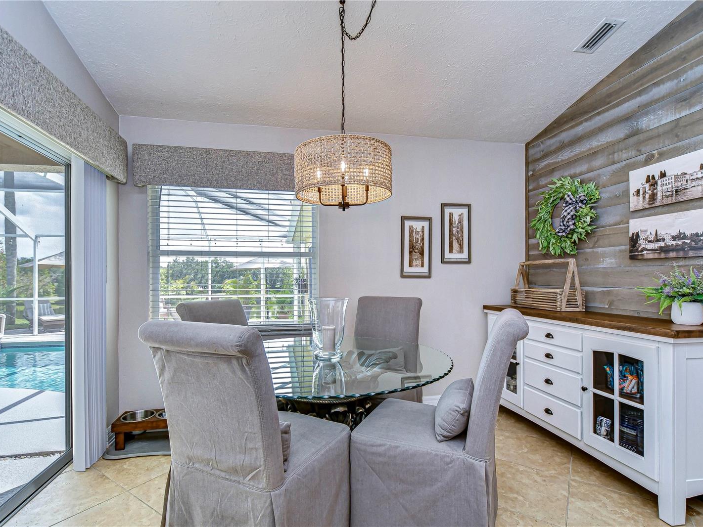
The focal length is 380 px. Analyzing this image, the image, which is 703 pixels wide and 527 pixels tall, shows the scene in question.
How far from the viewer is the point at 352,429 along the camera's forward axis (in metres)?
1.92

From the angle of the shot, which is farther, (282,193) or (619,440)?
(282,193)

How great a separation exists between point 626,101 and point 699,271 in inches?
49.6

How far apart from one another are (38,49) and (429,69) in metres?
2.23

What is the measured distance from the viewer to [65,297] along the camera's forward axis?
2.31 m

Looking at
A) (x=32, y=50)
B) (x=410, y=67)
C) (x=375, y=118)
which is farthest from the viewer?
(x=375, y=118)

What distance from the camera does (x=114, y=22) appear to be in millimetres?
2076

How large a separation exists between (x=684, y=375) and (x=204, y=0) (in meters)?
3.11

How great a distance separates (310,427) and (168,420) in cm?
58

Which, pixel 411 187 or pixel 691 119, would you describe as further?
pixel 411 187

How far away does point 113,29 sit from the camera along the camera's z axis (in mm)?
2120

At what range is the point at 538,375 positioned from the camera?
111 inches

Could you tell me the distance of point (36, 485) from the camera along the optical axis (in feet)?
6.64

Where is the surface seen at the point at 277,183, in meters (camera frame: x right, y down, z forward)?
(-0.60, -0.65, 3.04)

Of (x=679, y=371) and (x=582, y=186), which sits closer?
(x=679, y=371)

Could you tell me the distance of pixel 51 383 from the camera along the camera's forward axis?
2.18 metres

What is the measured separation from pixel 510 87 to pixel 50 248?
10.7 feet

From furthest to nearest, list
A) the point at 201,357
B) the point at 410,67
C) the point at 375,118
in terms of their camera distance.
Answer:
1. the point at 375,118
2. the point at 410,67
3. the point at 201,357

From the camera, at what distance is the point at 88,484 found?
213cm

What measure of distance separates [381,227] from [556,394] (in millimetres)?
1823

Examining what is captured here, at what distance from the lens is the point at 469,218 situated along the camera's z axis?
353cm

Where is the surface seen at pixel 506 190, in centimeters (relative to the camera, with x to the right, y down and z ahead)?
(148, -70, 364)

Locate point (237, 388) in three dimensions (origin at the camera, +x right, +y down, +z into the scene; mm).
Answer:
(-369, 404, 1215)
